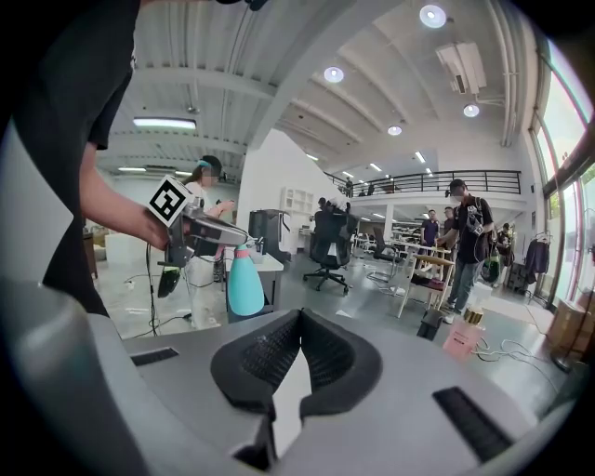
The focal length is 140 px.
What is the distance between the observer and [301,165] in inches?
160.04

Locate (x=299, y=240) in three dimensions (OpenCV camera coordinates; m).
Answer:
(0.021, 0.036, 4.576)

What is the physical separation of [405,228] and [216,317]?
6.87 m

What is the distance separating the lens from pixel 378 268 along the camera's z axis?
3317 mm

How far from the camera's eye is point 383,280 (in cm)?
241.0

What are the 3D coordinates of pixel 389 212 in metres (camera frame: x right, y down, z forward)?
(3.974, -1.188, 5.562)

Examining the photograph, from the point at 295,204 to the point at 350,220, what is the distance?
276.8 cm

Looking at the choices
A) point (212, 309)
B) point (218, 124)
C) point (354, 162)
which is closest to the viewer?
point (212, 309)

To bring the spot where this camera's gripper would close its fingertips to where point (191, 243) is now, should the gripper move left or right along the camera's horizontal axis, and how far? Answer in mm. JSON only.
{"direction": "left", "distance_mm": 196}

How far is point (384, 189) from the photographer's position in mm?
6123

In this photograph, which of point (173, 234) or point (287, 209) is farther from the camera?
point (287, 209)

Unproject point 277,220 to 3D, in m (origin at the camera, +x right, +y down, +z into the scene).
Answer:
(-0.428, -0.365, 2.745)

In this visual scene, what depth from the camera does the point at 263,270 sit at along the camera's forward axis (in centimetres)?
101.4

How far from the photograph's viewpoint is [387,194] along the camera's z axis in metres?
5.54

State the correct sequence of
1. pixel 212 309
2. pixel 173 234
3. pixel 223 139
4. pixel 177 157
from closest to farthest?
pixel 173 234 → pixel 212 309 → pixel 223 139 → pixel 177 157

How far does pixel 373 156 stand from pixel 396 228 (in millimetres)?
3959

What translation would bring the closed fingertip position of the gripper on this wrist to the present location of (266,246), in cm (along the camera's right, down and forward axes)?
(-31.6, 2.2, 125.7)

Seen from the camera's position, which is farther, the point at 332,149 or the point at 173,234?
the point at 332,149

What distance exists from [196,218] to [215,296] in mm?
1193

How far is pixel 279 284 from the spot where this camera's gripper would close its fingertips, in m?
1.03

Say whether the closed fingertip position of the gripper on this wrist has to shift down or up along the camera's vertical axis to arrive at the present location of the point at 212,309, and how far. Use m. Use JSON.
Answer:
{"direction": "down", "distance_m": 0.597}

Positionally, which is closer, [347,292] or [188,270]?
[188,270]

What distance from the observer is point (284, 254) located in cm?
302.8

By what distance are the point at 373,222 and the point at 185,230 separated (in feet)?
30.51

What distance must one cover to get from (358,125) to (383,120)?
3.962ft

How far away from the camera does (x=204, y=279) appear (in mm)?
990

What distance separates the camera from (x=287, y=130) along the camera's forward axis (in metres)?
5.69
